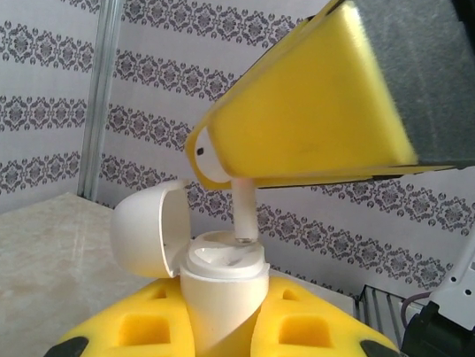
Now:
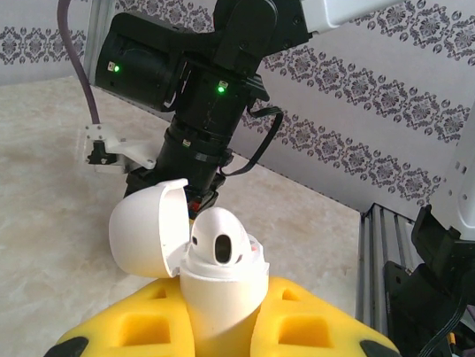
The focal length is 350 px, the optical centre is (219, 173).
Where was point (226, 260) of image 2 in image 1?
moved
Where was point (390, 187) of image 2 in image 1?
[377, 268]
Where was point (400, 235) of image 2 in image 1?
[394, 314]
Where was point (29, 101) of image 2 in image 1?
[30, 225]
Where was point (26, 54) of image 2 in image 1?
[27, 180]
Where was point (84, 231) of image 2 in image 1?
out of view
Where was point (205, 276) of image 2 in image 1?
moved
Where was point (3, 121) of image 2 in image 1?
[6, 251]
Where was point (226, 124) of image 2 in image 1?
hidden
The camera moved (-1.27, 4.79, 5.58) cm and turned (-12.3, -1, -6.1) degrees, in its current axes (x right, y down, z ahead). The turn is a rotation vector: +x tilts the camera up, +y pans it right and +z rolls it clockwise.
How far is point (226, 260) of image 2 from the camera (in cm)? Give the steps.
Same point in image 1: it moved, so can't triangulate
Depth by eye ≈ 7.4 cm
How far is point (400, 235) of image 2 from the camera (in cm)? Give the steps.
Same point in image 1: (394, 314)
Lens distortion: small
Corrected for the turn = (394, 314) rotated by (12.3, 1, 6.1) degrees = (379, 250)
Disparity in x = 379 − 400 = -21 px
Pixels from centre = 379 − 219 = 160 px
Depth = (focal length × move right − pixels from centre × move ahead) ÷ disparity = (350 × (-1.27) − 160 × 5.58) ÷ (-21) = (-444.5 − 892.8) ÷ (-21) = -1337.3 ÷ (-21) = 63.7 cm
